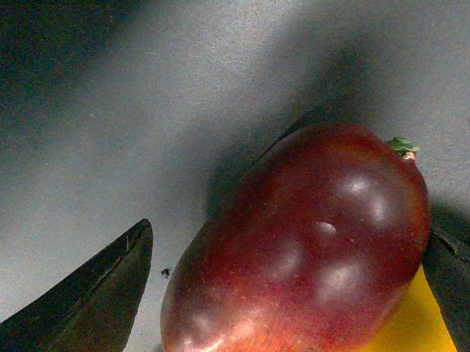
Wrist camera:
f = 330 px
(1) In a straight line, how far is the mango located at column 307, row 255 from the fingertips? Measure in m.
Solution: 0.019 m from the fingertips.
